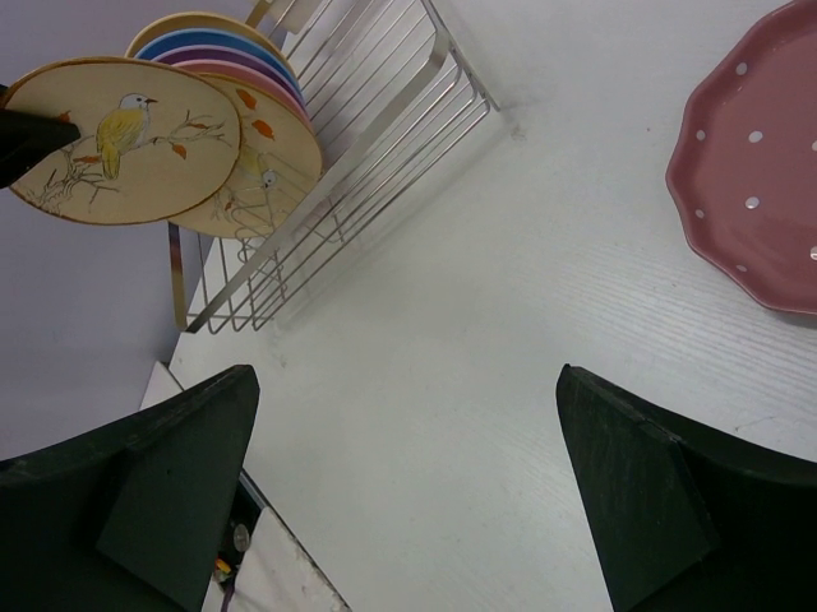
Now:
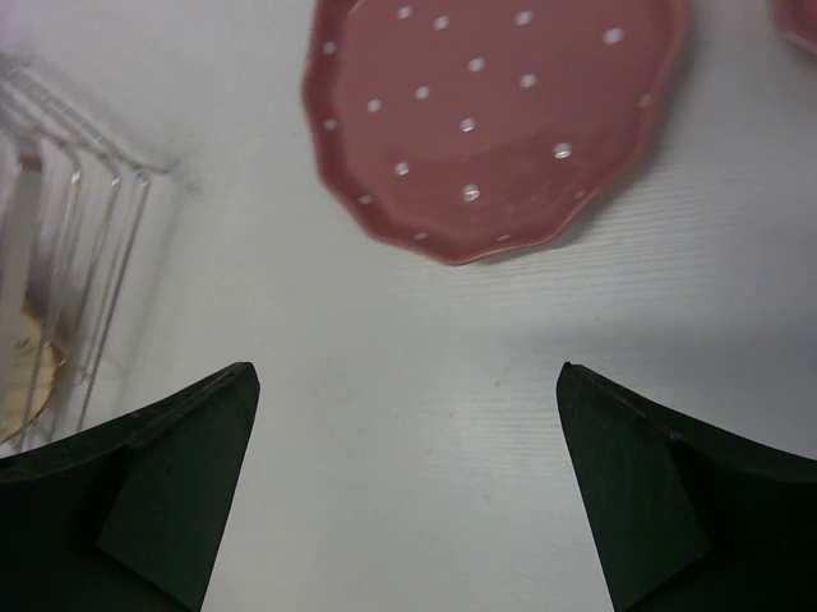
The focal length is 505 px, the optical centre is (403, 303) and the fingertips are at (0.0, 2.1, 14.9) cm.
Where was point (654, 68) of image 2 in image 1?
out of view
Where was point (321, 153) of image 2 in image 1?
[679, 157]
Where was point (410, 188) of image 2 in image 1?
[752, 223]
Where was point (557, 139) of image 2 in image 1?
out of view
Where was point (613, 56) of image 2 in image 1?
out of view
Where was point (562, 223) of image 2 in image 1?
out of view
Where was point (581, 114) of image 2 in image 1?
out of view
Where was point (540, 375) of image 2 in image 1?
[789, 442]
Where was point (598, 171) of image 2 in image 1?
out of view
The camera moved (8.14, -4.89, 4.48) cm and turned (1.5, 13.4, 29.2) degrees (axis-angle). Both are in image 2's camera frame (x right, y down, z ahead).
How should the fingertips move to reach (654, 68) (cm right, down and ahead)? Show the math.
Same point in image 1: out of view, so can't triangulate
Estimated depth ~ 21.1 cm
Right of the camera ~ 10.6 cm
Down from the camera ~ -10.0 cm
Offset = (right, down, depth) - fingertips = (10.6, -10.0, 21.1) - (0.0, 2.1, 14.9) = (10.6, -12.1, 6.2) cm
Between the fingers? no
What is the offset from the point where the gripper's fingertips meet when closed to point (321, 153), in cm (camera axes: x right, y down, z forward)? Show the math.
Same point in image 1: (679, 157)
Lens distortion: small
Without the rotation = (679, 157) rotated by (-1.5, -13.4, -29.2) degrees = (453, 102)
Shift in x = 453 - 321 = 132 px
Pixels from centre = 453 - 403 = 50 px
Depth = (focal length * move right - pixels from centre * move ahead) / shift = (505 * 8.14 - 50 * 4.48) / 132 = (4110.7 - 224) / 132 = 3886.7 / 132 = 29.4 cm
Right of the camera = (x - centre x) * depth / focal length = (321 - 403) * 29.4 / 505 = -4.8 cm
Down from the camera = (y - centre y) * depth / focal length = (153 - 303) * 29.4 / 505 = -8.7 cm
Offset = (right, down, depth) - fingertips = (-4.8, -8.7, 29.4) - (0.0, 2.1, 14.9) = (-4.8, -10.8, 14.5) cm
Between the fingers? no
